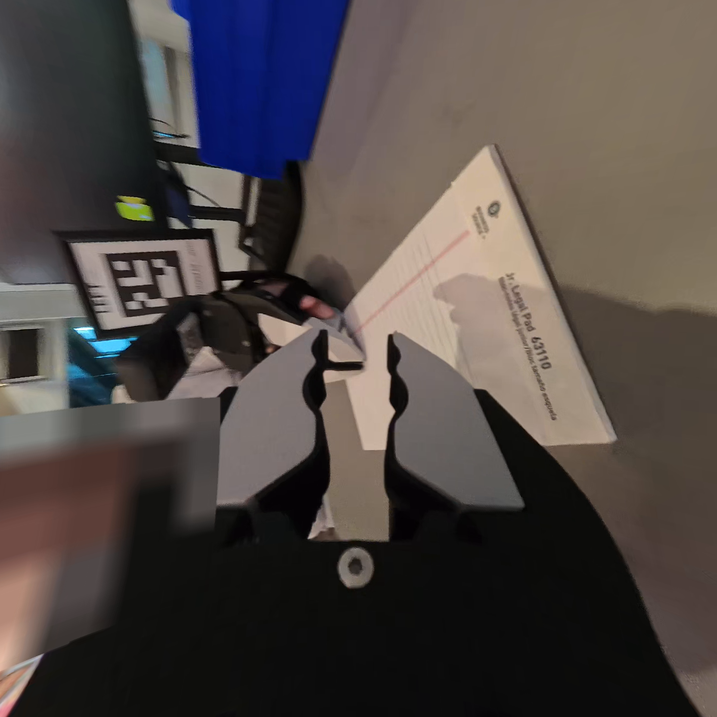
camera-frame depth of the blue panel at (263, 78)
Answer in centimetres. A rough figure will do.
22
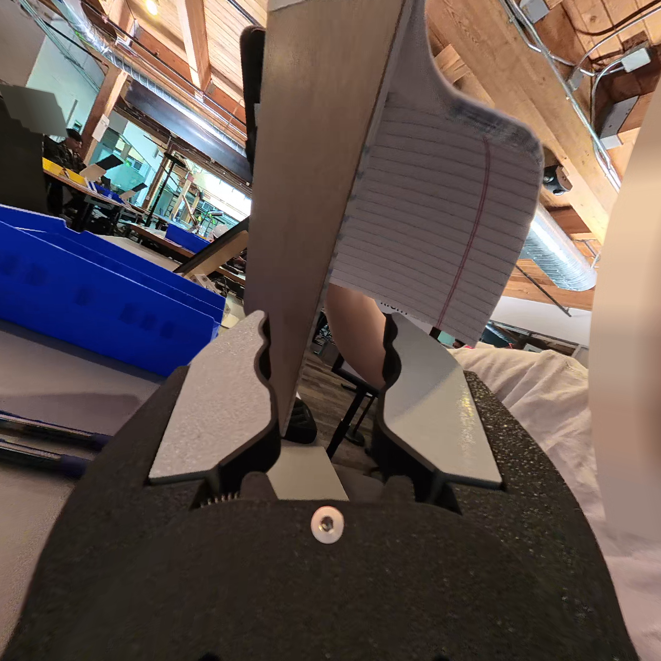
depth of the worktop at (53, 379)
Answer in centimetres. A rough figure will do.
26
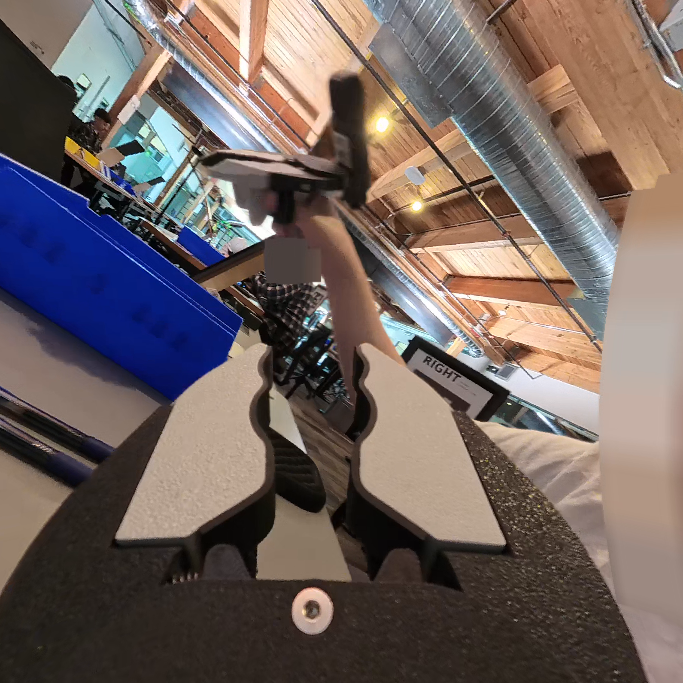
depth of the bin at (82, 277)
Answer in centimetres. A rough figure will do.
33
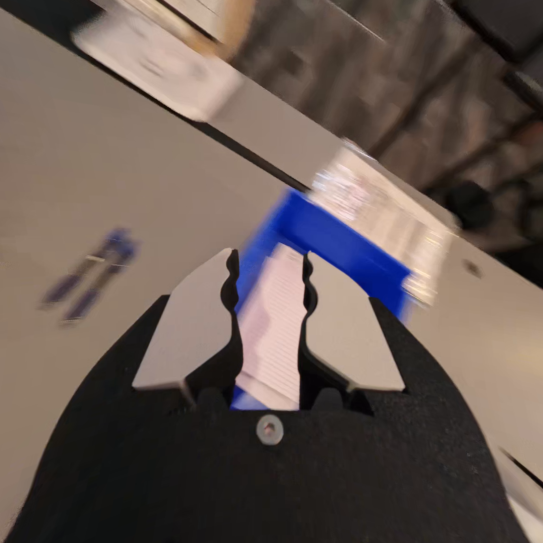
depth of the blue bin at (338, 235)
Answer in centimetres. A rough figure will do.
33
